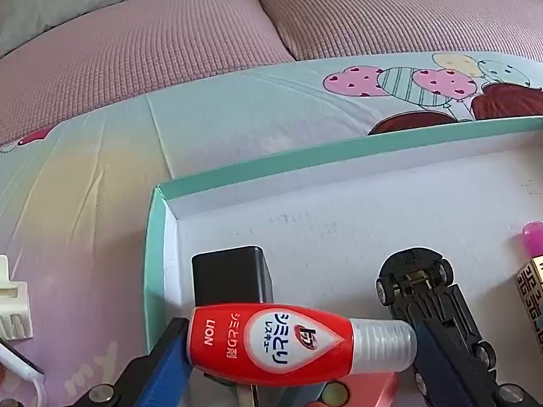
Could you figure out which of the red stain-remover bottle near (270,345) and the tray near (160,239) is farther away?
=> tray
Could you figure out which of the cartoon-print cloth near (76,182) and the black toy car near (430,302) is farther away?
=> cartoon-print cloth
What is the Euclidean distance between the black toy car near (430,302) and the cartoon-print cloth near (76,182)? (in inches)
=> 10.1
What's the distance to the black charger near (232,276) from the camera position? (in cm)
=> 13.6
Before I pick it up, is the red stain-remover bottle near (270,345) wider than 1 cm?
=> yes
